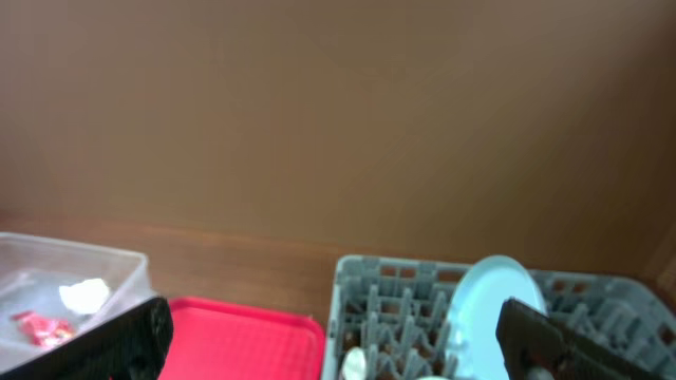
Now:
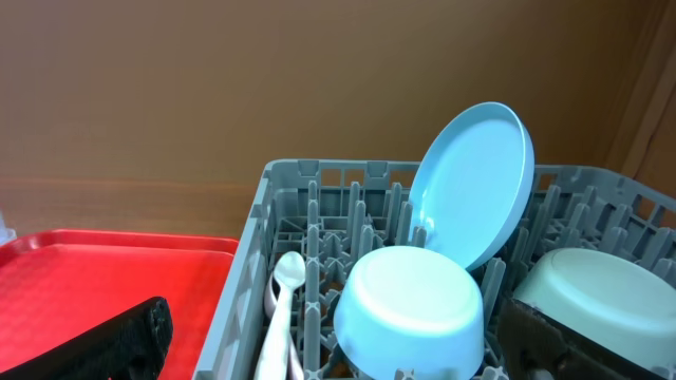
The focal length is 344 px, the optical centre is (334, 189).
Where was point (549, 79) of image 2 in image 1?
[602, 181]
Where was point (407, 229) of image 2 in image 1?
[445, 342]
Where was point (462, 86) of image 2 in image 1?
[513, 182]
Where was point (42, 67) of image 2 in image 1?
[165, 151]
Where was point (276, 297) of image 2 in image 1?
out of view
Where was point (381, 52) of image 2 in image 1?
[440, 153]
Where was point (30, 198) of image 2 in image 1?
[157, 251]
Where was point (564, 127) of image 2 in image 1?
[613, 220]
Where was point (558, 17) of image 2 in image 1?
[617, 130]
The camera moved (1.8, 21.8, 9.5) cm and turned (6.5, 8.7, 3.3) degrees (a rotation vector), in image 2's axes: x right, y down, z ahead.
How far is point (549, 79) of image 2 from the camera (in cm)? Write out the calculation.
In image 1: (602, 181)
Lens distortion: small
Without the rotation = (602, 181) rotated by (-6.5, -8.7, -3.3) degrees = (527, 206)
Disparity in y = 206 - 79 = 127 px
Pixels from centre = 206 - 189 = 17 px
Depth = (focal length * move down - pixels from centre * move ahead) / disparity = (344 * 21.8 - 17 * 9.5) / 127 = (7499.2 - 161.5) / 127 = 7337.7 / 127 = 57.8 cm
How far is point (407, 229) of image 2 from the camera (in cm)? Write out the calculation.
In image 1: (445, 342)
Lens distortion: small
Without the rotation = (445, 342) rotated by (-6.5, -8.7, -3.3) degrees = (404, 379)
Disparity in y = 379 - 229 = 150 px
Pixels from centre = 379 - 189 = 190 px
Depth = (focal length * move down - pixels from centre * move ahead) / disparity = (344 * 21.8 - 190 * 9.5) / 150 = (7499.2 - 1805) / 150 = 5694.2 / 150 = 38.0 cm
